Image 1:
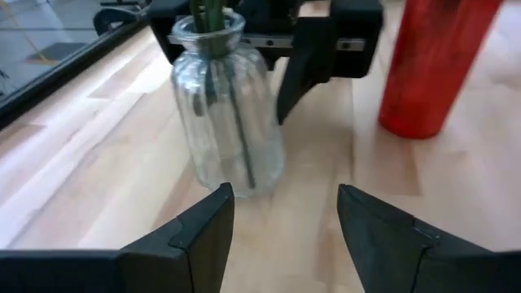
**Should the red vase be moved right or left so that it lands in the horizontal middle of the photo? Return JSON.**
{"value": "left"}

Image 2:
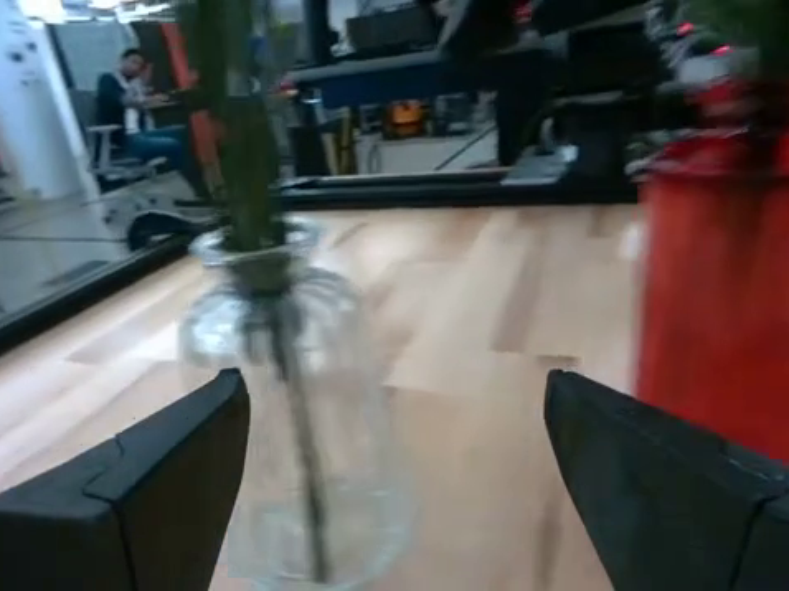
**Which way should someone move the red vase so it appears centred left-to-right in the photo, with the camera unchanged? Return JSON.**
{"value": "left"}

